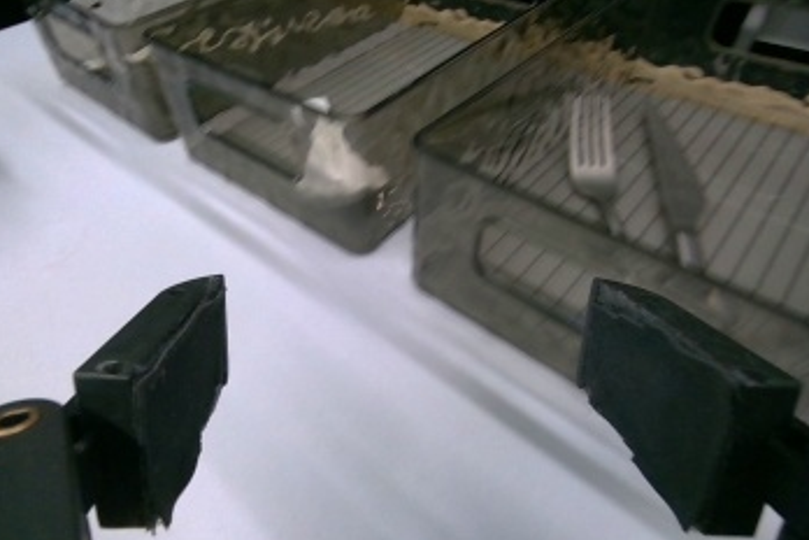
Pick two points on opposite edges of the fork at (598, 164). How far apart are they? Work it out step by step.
Physical size ≈ 2.6 cm
Endpoints: (569, 168), (615, 163)
Apparent size = √((615 - 569)² + (168 - 163)²) = 46 px
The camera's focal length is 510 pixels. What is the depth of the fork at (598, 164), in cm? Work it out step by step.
Distance = focal length · physical size / apparent size = 510 · 2.6 / 46 = 28.8 cm
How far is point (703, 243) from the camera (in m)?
0.24
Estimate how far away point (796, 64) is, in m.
0.29
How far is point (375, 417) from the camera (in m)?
0.19
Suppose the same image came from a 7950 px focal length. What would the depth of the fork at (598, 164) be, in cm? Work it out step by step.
Distance = focal length · physical size / apparent size = 7950 · 2.6 / 46 = 449.3 cm
